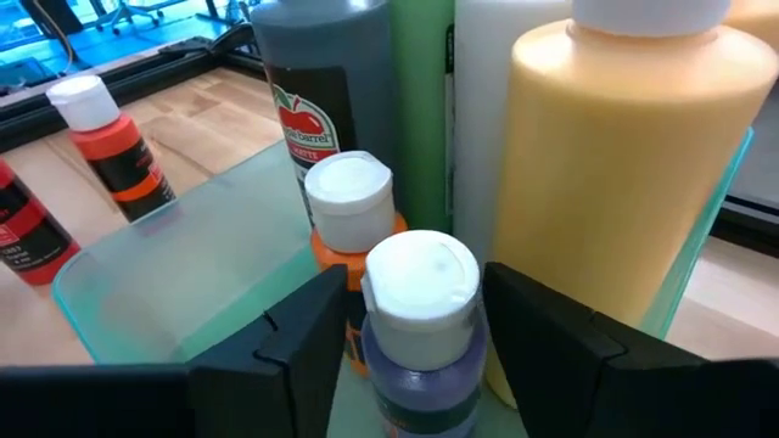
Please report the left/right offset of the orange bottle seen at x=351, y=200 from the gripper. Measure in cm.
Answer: left by 2
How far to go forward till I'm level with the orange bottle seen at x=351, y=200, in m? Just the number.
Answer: 0.01
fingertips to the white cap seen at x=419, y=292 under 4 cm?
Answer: Yep.
